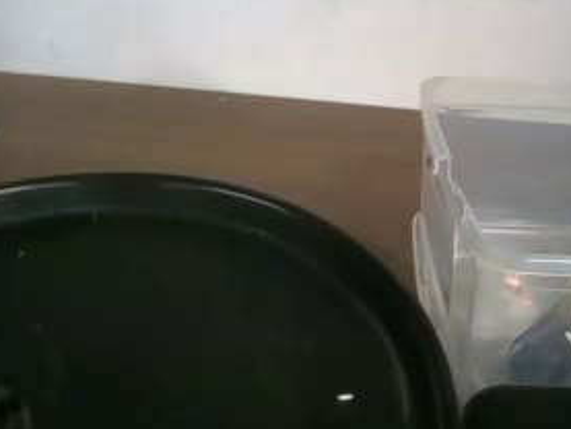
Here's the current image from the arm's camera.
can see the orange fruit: No
farther one between point column 547, row 351 and point column 207, row 81: point column 207, row 81
the round tray at column 104, row 349 distance to camera (cm): 34.4
